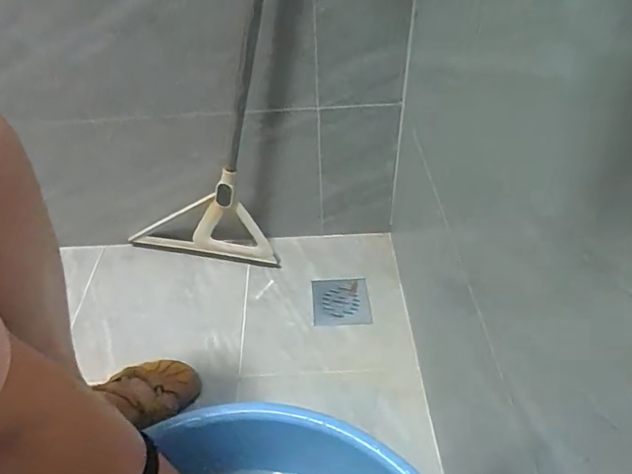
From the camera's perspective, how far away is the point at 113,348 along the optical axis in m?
0.78

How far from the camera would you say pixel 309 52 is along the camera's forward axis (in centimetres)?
66.1

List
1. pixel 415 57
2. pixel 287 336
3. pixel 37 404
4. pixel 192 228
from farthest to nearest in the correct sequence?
pixel 192 228 → pixel 287 336 → pixel 415 57 → pixel 37 404

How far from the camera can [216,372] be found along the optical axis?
741mm

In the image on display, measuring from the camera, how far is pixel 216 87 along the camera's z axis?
683mm

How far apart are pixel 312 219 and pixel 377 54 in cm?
35.6

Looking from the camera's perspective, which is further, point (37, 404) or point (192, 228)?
point (192, 228)

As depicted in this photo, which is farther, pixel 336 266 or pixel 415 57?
pixel 336 266

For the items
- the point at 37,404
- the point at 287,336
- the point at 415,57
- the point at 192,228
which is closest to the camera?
the point at 37,404

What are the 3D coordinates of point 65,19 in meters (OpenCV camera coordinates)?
(-0.357, -0.311, 0.635)

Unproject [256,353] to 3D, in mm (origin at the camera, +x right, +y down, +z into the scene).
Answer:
(-98, 194, 753)

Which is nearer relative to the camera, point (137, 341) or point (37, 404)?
point (37, 404)

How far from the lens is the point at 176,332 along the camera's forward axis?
0.80 meters

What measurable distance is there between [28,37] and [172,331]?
20.13 inches

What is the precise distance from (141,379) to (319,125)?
48.8 cm

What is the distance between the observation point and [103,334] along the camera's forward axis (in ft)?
2.60

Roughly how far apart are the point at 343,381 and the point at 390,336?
0.12m

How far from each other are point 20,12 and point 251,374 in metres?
0.64

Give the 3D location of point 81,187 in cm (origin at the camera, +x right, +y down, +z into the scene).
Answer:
(-42.0, -9.0, 80.3)

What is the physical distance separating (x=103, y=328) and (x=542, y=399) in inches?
29.47

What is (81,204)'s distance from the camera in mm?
836

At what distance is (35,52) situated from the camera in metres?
0.67

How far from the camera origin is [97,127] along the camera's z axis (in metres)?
0.73
